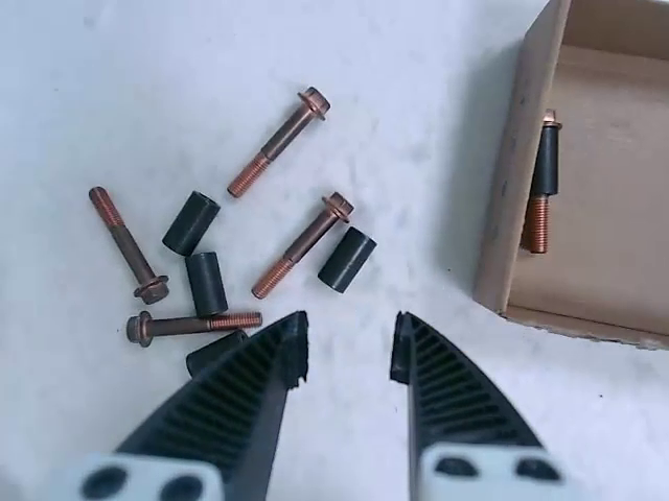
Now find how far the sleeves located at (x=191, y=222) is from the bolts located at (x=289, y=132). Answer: 7.4 centimeters.
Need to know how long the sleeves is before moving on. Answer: 3.6 centimeters.
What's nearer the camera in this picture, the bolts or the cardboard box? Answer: The cardboard box.
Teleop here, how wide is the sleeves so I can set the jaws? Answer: 1.7 centimeters.
